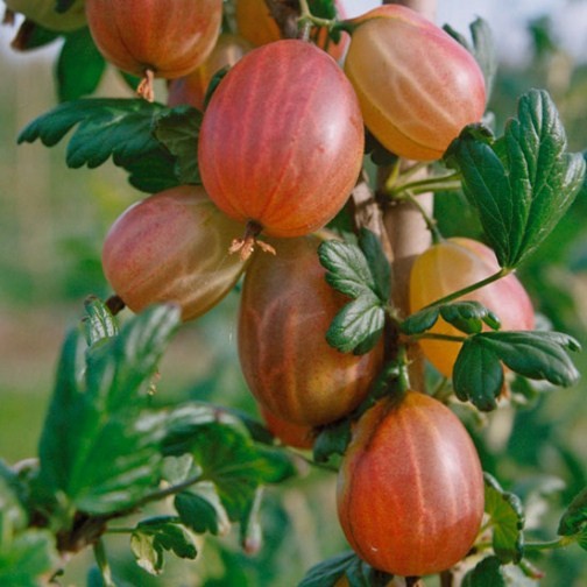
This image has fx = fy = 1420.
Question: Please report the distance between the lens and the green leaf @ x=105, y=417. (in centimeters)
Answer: I'd say 14.6 centimeters.

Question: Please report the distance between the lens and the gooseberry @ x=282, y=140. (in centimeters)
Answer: I'd say 18.5 centimeters.

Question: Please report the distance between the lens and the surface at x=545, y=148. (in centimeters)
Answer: I'd say 19.4 centimeters.

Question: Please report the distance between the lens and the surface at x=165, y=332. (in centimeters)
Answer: I'd say 14.7 centimeters.

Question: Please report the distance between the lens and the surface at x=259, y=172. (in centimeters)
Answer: I'd say 18.6 centimeters.

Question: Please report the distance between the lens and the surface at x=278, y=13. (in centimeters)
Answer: I'd say 21.4 centimeters.

